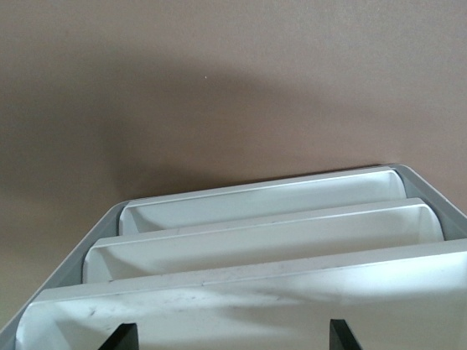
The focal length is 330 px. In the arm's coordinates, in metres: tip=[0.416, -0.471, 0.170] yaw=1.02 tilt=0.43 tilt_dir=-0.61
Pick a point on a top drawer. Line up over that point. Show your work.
Top drawer: at (255, 289)
Spot straight below the gripper: (238, 300)
Offset right in the image ≈ 0.009 m
Offset up in the image ≈ 0.007 m
Image right, in the arm's axes = (cos(yaw), sin(yaw)) = (cos(1.02), sin(1.02)) = (0.523, 0.852)
Image up, in the arm's axes = (-sin(yaw), cos(yaw)) = (-0.852, 0.523)
Move = offset right * image right + offset up * image up = 0.009 * (0.523, 0.852) + 0.007 * (-0.852, 0.523) = (-0.001, 0.011) m
New position = tip + move = (0.416, -0.471) + (-0.001, 0.011) = (0.415, -0.460) m
Distance to move = sqrt((-0.001)^2 + 0.011^2) = 0.011 m
Lined up before moving (within 0.02 m)? 0.011 < 0.02, so yes
